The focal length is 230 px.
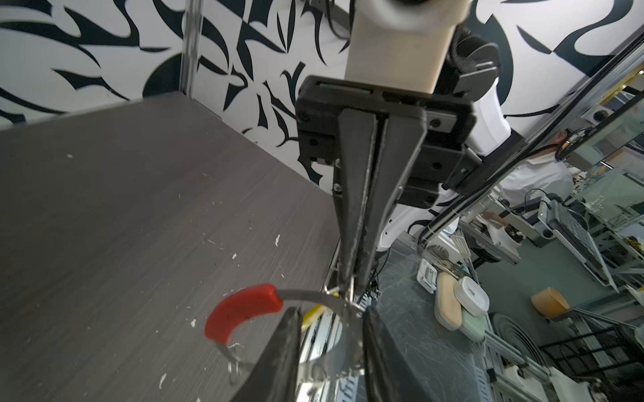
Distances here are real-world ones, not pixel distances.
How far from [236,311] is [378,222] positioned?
8.9cm

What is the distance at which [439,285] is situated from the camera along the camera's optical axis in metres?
0.710

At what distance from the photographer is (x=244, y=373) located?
0.369 m

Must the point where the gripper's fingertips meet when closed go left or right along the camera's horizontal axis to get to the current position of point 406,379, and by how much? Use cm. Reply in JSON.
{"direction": "right", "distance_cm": 2.1}

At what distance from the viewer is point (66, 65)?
0.507m

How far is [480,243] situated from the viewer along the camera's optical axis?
118.8 cm

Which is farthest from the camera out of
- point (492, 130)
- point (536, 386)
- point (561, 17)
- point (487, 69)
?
point (536, 386)

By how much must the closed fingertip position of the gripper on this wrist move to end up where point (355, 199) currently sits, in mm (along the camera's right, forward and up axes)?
(12, 6, 48)

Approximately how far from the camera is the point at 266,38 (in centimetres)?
68.7

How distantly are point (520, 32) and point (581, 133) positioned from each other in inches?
10.22

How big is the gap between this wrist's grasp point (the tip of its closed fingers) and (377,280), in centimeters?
59.1

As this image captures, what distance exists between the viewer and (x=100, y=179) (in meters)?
0.466

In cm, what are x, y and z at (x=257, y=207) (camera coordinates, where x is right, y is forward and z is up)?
(-20.0, 61.3, -3.9)

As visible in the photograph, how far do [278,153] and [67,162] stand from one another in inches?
21.14

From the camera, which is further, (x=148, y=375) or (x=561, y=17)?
(x=561, y=17)

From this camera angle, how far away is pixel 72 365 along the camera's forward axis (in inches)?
11.63

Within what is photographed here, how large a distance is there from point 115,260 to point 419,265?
78.7 cm

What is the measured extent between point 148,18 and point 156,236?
567 millimetres

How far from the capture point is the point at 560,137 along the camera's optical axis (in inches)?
22.24

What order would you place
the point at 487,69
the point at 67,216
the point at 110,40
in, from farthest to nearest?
the point at 110,40, the point at 67,216, the point at 487,69

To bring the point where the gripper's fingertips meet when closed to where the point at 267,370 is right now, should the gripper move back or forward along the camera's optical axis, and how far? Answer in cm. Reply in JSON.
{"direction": "back", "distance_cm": 3.0}

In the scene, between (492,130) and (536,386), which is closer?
(492,130)

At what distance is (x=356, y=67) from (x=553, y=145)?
2.270 ft

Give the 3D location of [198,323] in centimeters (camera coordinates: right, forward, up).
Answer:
(-22.7, 38.7, -21.2)

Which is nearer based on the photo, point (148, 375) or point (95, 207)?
point (148, 375)

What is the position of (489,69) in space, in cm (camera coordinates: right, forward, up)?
(14.5, 20.6, 10.5)

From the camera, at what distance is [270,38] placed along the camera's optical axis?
2.248ft
